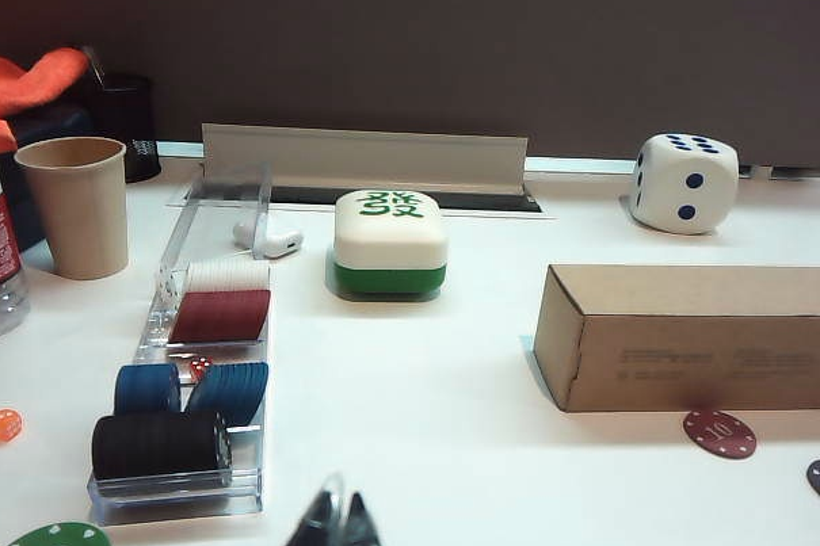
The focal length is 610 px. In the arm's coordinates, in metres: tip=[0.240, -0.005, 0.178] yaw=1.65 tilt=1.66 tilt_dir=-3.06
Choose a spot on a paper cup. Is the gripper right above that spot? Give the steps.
Paper cup: pixel (75, 174)
Going straight down, the gripper lands: below the picture
Gap right in the picture: about -0.218 m
Gap up in the picture: about 0.350 m
Picture right, in the arm's axes = (cos(yaw), sin(yaw)) = (cos(1.65), sin(1.65)) = (-0.079, 0.997)
Picture up, in the arm's axes = (-sin(yaw), cos(yaw)) = (-0.997, -0.079)
Move = gap right * picture right + gap up * picture up = -0.218 * (-0.079, 0.997) + 0.350 * (-0.997, -0.079) = (-0.332, -0.245) m
Target = tip + move = (0.240, -0.005) + (-0.332, -0.245) = (-0.092, -0.250) m
Length of the move = sqrt((-0.332)^2 + (-0.245)^2) = 0.413 m
Lined up (within 0.02 m)? 0.413 >= 0.02, so no
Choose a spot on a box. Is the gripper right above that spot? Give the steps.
Box: pixel (644, 338)
Going straight down, the gripper lands: below the picture
Gap right in the picture: about 0.149 m
Gap up in the picture: about 0.233 m
Picture right, in the arm's axes = (cos(yaw), sin(yaw)) = (cos(1.65), sin(1.65)) = (-0.079, 0.997)
Picture up, in the arm's axes = (-sin(yaw), cos(yaw)) = (-0.997, -0.079)
Move = gap right * picture right + gap up * picture up = 0.149 * (-0.079, 0.997) + 0.233 * (-0.997, -0.079) = (-0.244, 0.130) m
Target = tip + move = (0.240, -0.005) + (-0.244, 0.130) = (-0.004, 0.125) m
Length of the move = sqrt((-0.244)^2 + 0.130^2) = 0.276 m
Lined up (within 0.02 m)? 0.276 >= 0.02, so no
